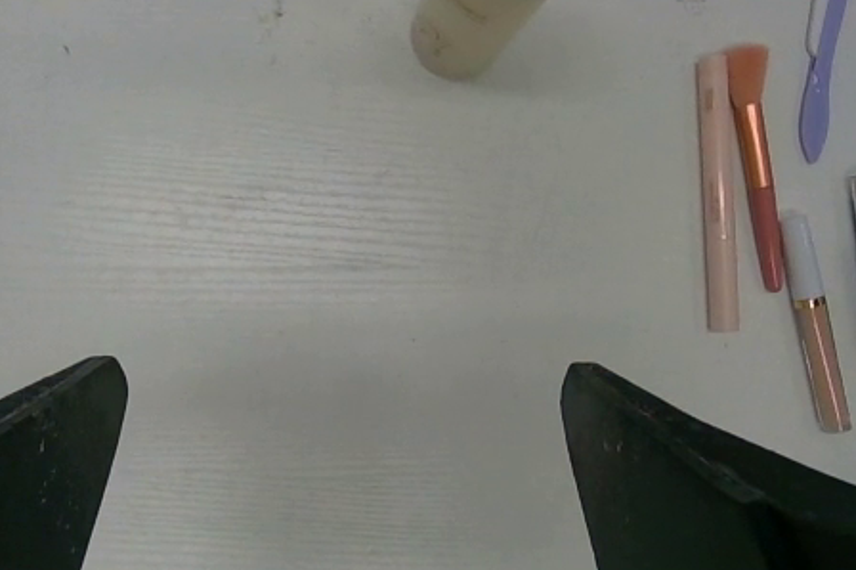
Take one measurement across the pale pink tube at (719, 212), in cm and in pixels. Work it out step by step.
True span ≈ 12.9 cm
Endpoints: (713, 54), (725, 331)
Apparent span = √((725 − 713)² + (331 − 54)²) = 277 px
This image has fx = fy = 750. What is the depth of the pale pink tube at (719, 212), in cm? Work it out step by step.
Distance from the camera = focal length × true span ÷ apparent span = 750 × 12.9 ÷ 277 = 34.9 cm
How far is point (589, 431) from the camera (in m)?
0.134
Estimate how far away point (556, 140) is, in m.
0.347
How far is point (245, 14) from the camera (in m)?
0.335
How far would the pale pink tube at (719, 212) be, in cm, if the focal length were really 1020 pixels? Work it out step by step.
Distance from the camera = focal length × true span ÷ apparent span = 1020 × 12.9 ÷ 277 = 47.5 cm
